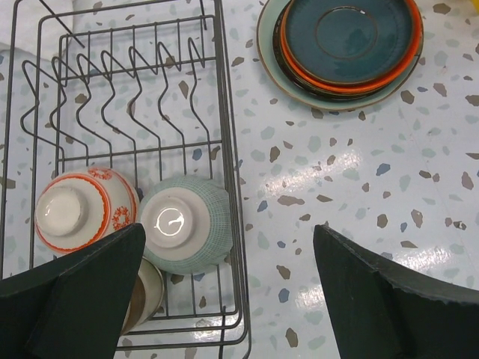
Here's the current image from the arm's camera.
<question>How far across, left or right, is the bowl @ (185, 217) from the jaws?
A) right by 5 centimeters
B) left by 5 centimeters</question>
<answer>B</answer>
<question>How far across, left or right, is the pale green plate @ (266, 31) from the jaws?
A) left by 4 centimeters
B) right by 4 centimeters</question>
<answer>B</answer>
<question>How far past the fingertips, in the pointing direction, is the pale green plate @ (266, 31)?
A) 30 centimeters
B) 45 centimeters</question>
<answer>A</answer>
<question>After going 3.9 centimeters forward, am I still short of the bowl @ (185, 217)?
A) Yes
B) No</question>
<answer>A</answer>
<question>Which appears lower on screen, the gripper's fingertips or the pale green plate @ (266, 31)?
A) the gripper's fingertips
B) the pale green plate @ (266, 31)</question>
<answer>A</answer>
